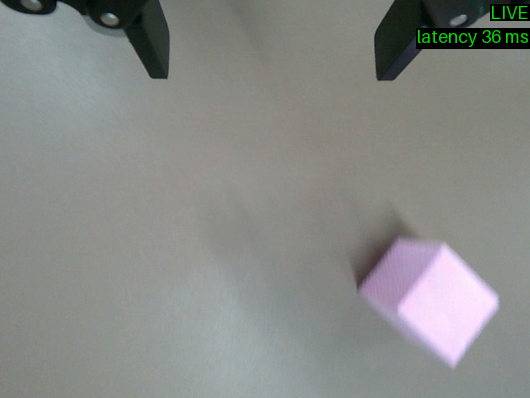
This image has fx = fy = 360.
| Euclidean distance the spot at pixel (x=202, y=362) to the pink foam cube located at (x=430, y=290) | 182 millimeters. |
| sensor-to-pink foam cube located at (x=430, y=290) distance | 263 millimeters. |
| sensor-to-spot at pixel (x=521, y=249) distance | 351 millimeters. |
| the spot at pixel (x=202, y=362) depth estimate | 285 millimeters. |
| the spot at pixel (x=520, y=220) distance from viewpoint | 352 millimeters. |
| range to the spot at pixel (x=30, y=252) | 260 millimeters. |
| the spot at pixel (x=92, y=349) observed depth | 268 millimeters. |
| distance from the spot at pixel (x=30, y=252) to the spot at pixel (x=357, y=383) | 287 millimeters. |
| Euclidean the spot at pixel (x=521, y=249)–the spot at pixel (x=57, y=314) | 414 millimeters. |
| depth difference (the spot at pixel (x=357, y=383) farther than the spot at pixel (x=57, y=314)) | 49 millimeters. |
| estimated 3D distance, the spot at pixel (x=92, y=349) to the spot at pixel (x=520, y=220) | 397 millimeters. |
